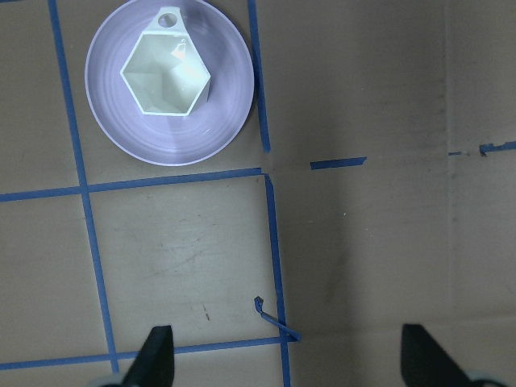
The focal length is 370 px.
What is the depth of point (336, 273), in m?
0.513
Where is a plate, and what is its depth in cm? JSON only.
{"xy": [162, 145], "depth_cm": 47.3}
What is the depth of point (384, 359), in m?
0.535
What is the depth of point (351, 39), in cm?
46.4
